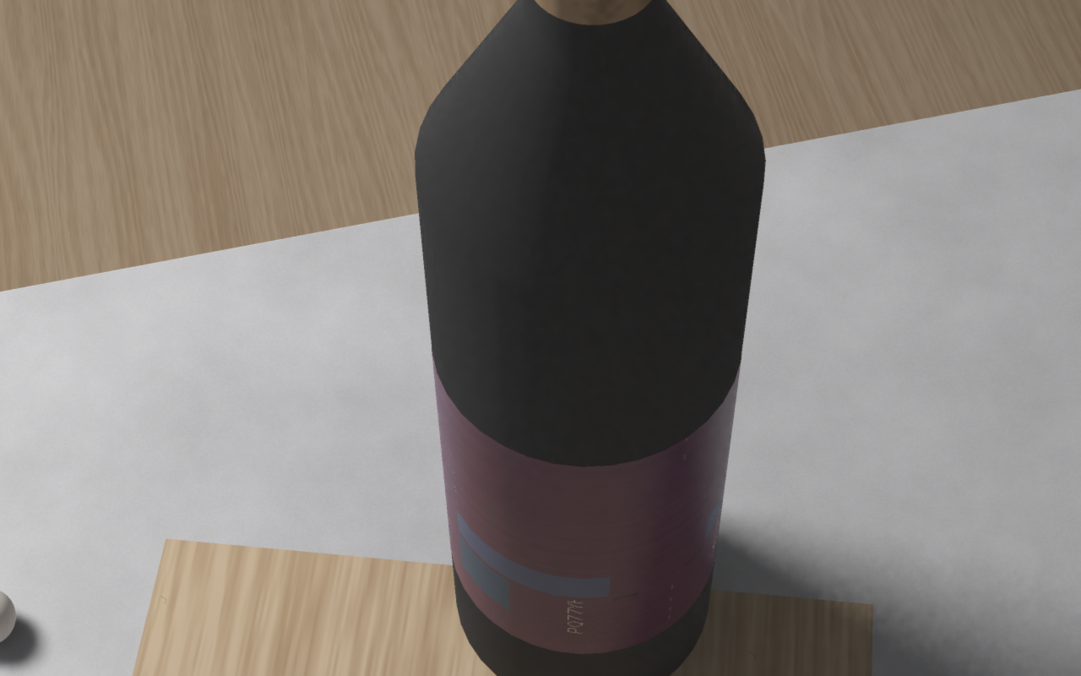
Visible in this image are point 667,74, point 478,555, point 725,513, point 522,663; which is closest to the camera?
point 667,74

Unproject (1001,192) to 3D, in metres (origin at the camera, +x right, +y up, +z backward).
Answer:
(0.183, 0.058, -0.789)

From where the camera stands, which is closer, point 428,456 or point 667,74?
point 667,74

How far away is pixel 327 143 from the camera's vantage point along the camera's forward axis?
1.814m

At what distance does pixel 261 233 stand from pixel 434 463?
1065mm

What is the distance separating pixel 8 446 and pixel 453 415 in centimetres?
24.1

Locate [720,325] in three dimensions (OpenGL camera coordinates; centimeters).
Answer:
(4.6, 0.3, -51.1)

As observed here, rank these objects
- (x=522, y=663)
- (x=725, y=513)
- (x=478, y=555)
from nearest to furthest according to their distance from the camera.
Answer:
(x=478, y=555), (x=522, y=663), (x=725, y=513)

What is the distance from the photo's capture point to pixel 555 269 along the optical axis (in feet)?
1.546

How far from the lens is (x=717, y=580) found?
2.269 feet

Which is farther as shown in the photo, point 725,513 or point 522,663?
point 725,513

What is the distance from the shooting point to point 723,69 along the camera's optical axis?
6.104ft

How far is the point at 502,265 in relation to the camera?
1.561 ft

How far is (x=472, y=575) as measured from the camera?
0.626 m

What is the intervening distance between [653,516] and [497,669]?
12.4 cm

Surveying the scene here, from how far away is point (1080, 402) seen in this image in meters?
0.732

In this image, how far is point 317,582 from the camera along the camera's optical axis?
69.2cm

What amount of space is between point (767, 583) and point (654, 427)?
0.592 feet

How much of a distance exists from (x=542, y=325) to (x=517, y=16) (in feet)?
0.252

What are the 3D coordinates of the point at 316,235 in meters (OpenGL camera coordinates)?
(-0.088, 0.040, -0.780)

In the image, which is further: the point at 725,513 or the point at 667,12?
the point at 725,513

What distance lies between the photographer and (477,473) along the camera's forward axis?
56.6 centimetres

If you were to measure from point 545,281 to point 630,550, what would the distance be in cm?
13.3
